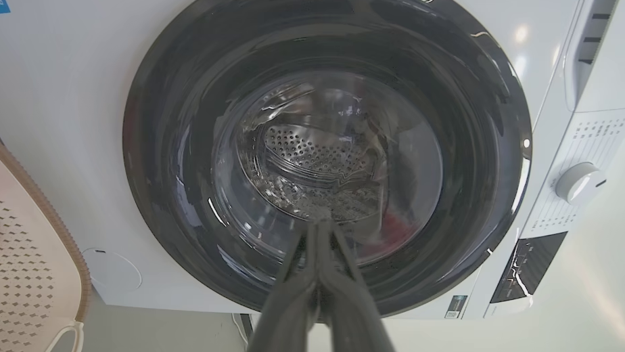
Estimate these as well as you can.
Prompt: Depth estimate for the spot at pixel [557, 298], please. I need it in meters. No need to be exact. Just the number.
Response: 0.78

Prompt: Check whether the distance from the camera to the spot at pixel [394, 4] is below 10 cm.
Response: nope

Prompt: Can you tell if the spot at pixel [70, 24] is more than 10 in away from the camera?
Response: yep

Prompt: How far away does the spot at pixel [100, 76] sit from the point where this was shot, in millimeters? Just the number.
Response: 370

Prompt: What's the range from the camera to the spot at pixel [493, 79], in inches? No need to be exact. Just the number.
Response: 12

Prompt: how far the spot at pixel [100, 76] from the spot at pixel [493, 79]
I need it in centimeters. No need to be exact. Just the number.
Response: 41

